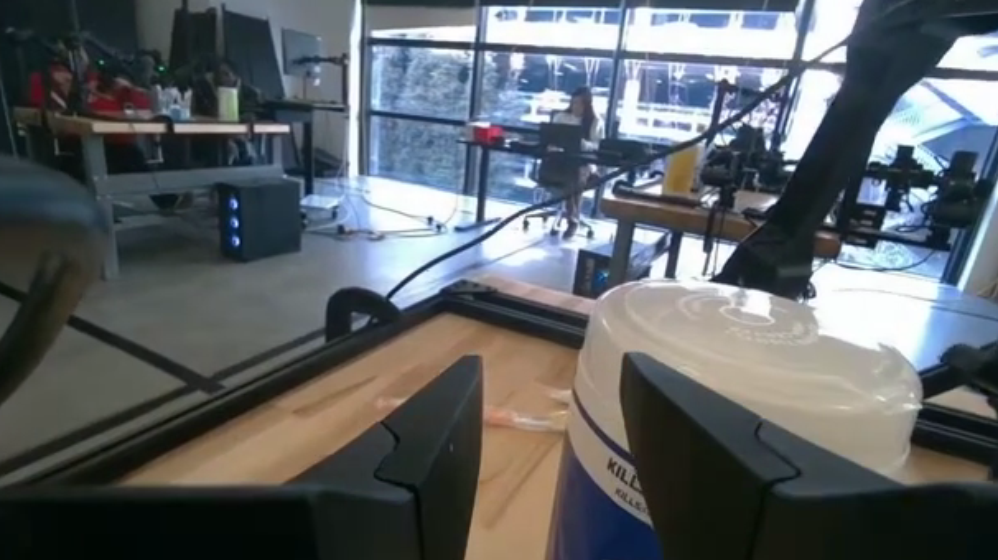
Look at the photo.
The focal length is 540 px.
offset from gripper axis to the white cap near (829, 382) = right 7.6 centimeters, down 1.9 centimeters
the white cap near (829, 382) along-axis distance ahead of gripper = 2.8 centimeters
